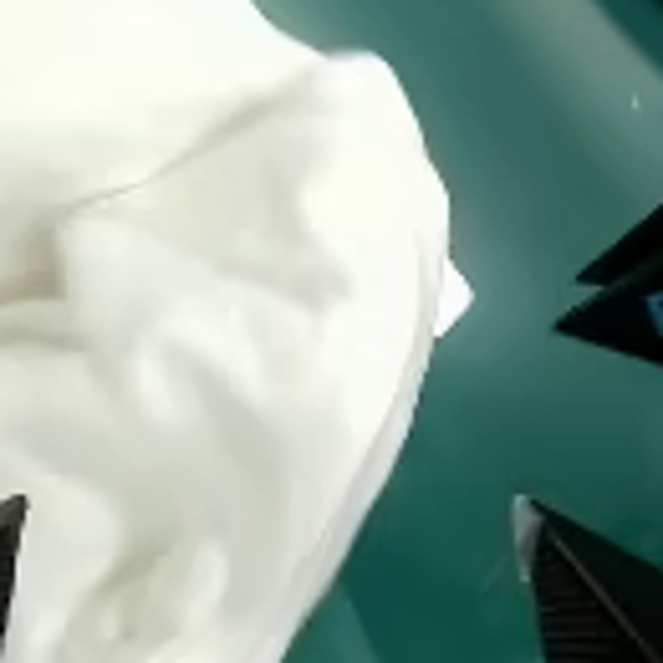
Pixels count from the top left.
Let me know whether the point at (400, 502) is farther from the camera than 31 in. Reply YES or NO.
NO
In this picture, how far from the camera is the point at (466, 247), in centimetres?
about 47.8 cm
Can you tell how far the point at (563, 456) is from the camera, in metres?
about 0.489 m
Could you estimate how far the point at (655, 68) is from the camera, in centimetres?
about 55.6 cm
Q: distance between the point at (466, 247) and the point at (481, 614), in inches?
about 5.5 in
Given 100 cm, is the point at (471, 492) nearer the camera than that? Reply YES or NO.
YES
